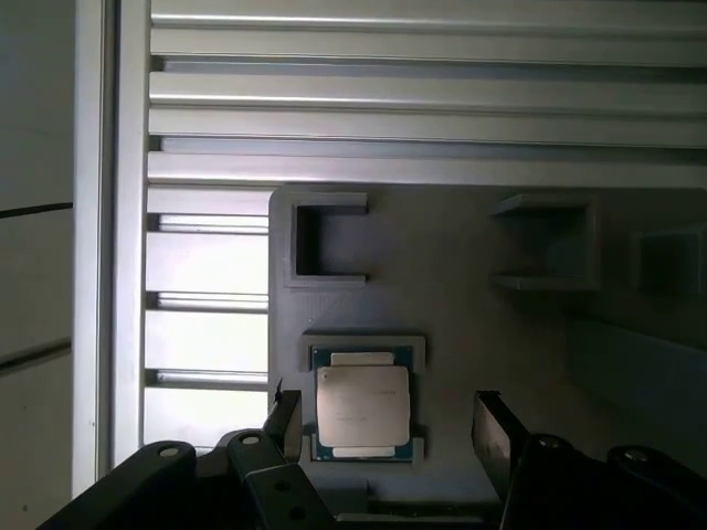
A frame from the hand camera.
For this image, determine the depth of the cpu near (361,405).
19.8 cm.
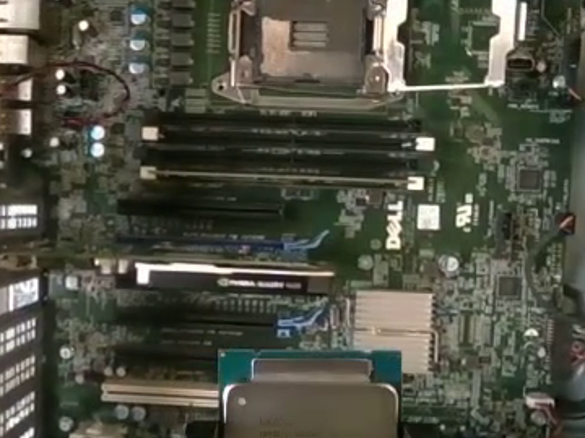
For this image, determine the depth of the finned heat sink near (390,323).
34.8 cm.
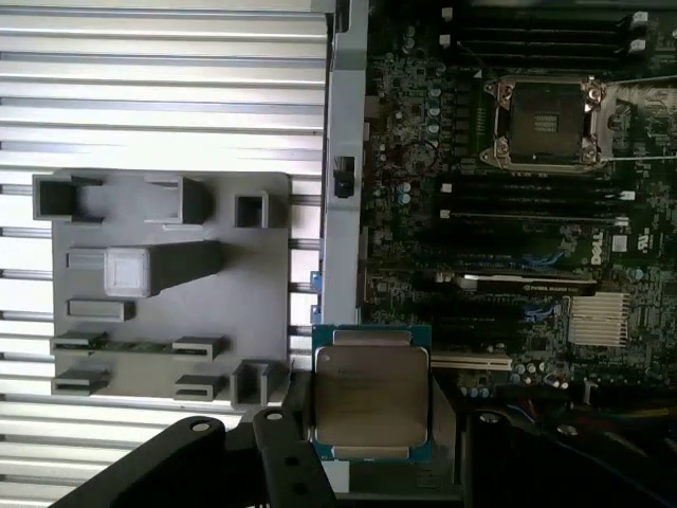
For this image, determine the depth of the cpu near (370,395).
15.7 cm.
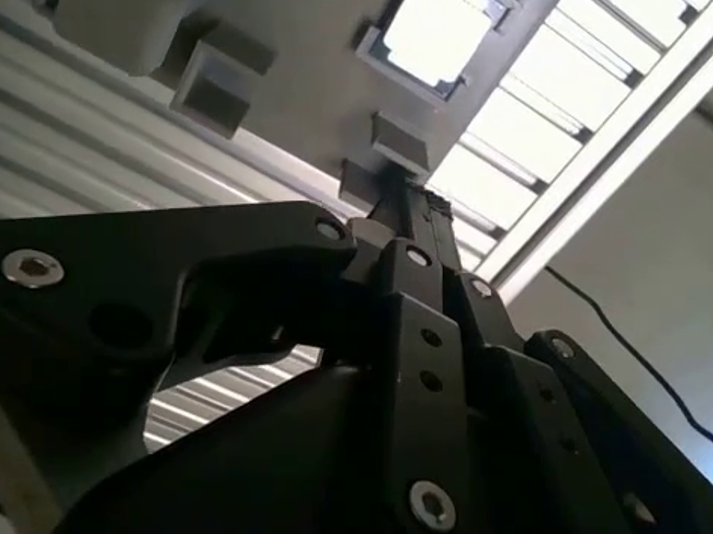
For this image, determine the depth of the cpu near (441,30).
28.1 cm.
